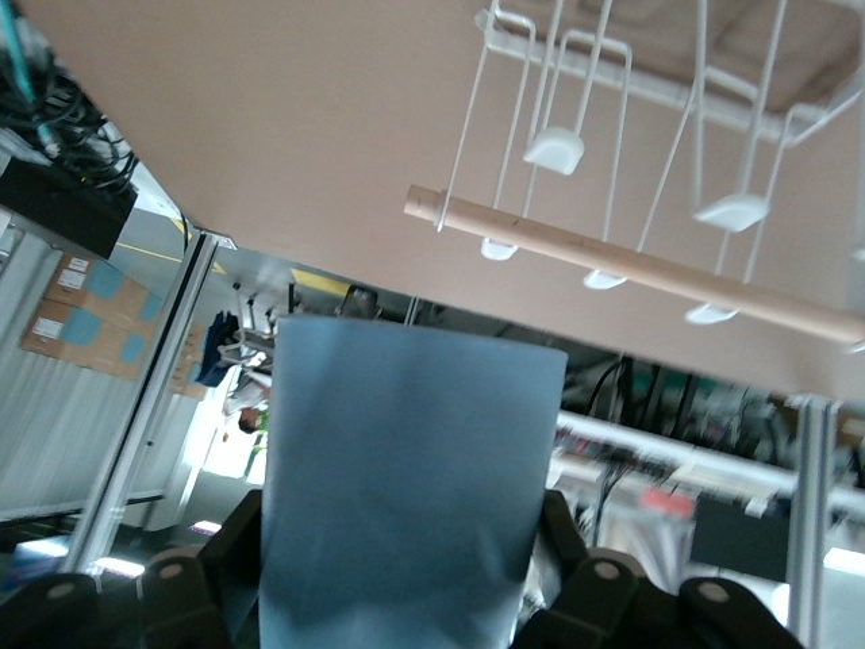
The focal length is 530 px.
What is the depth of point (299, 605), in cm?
11.9
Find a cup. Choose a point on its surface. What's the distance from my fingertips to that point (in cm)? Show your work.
Where the fingertips would meet: at (403, 528), depth ≈ 16.4 cm
Cup: at (406, 461), depth ≈ 11.6 cm
Forward = object depth − fingertip depth = 11.6 − 16.4 = -4.8 cm
Right of the fingertips ≈ 0.4 cm
Down from the fingertips ≈ -3.3 cm
Total distance = √(forward² + right² + down²) = √((-4.8)² + 0.4² + (-3.3)²) = 5.8 cm
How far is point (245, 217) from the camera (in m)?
0.79
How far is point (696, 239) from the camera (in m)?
0.54
